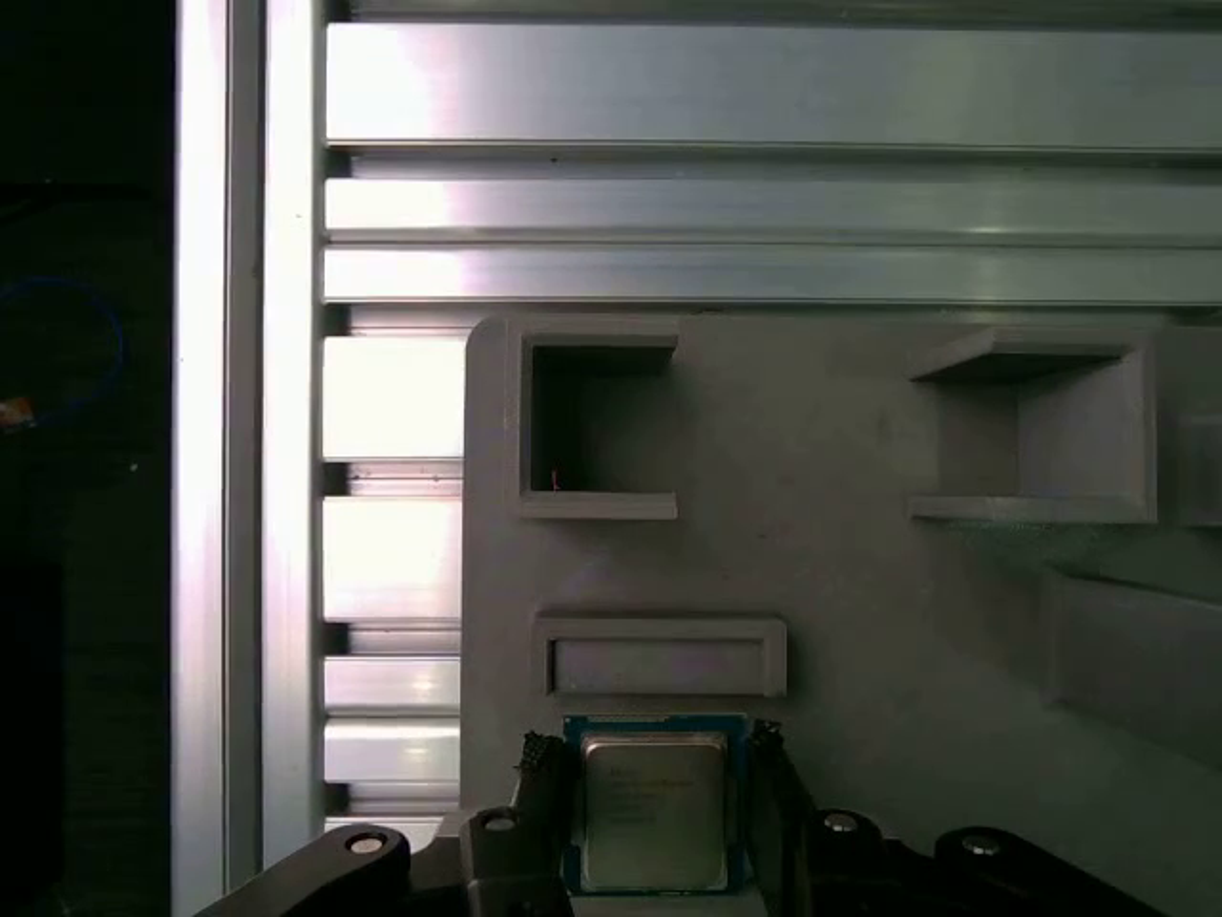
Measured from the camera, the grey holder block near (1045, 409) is 17.3 centimeters away.
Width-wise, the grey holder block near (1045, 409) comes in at 4.7 centimeters.
